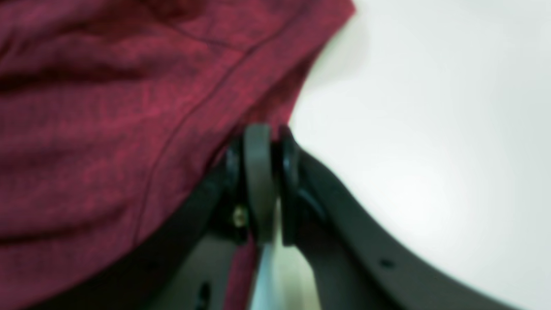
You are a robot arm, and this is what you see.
Prompt: Camera-to-surface at (145, 118) range? In centimeters, please.
Response: 11.4 cm.

Prompt: What depth would a depth sensor at the camera report for the surface at (420, 213)? In centimeters, please.
Response: 12.4 cm.

Prompt: Note to self: check how much farther the surface at (500, 68) is from the camera than the surface at (111, 108). In centimeters, please.
Response: 2.2 cm.

Prompt: How far is the surface at (145, 118) away from the surface at (500, 68)? In centimeters, please.
Response: 16.2 cm.

Prompt: Could you estimate how far the surface at (85, 11) is from the camera? In centimeters, please.
Response: 11.7 cm.

Prompt: How far into the scene is the surface at (427, 175), counting from the camera? In centimeters, please.
Response: 12.6 cm.

Prompt: How much distance separates the camera from the surface at (99, 166)? In centimeters, please.
Response: 10.8 cm.

Prompt: how far away is the surface at (420, 213) from the surface at (111, 108)
In centimeters, please.
Response: 13.7 cm.

